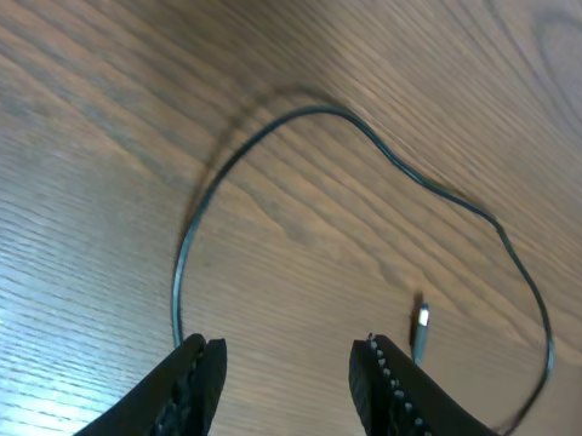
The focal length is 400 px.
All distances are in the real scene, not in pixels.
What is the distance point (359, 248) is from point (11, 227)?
20.4 cm

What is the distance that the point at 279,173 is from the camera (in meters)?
0.243

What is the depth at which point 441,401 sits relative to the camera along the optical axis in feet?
0.212

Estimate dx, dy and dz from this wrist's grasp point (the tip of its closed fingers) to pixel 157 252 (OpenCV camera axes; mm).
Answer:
(-73, -15, 123)

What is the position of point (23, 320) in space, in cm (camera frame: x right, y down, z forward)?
(-13.4, 5.1, 19.5)

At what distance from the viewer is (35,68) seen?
0.183 meters

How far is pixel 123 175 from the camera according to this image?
0.205 m

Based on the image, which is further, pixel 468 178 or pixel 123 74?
pixel 468 178

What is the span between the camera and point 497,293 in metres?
0.347

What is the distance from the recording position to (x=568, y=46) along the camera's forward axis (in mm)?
342

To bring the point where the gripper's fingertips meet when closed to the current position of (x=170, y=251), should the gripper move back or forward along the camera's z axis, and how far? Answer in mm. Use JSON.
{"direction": "forward", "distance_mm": 126}

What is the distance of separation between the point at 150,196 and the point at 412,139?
0.184m

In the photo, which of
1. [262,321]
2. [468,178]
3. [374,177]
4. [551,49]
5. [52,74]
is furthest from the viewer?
[551,49]

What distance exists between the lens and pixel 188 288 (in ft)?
0.751

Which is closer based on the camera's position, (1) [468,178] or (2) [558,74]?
(1) [468,178]

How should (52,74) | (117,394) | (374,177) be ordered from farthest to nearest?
(374,177), (117,394), (52,74)

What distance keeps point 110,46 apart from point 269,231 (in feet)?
0.432

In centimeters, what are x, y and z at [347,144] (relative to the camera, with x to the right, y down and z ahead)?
(3.7, -4.8, 26.1)

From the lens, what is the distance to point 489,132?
316 millimetres

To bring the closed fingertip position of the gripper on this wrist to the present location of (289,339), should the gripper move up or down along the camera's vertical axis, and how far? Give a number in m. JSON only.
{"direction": "down", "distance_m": 0.047}

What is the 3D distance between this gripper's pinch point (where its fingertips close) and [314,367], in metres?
0.194

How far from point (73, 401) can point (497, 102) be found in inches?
14.10

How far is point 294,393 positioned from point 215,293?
9.5 centimetres

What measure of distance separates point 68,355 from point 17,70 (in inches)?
5.66

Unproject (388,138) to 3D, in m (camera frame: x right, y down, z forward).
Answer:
(0.068, -0.055, 0.274)

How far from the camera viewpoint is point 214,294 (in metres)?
0.236

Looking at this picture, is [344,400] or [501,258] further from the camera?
[501,258]
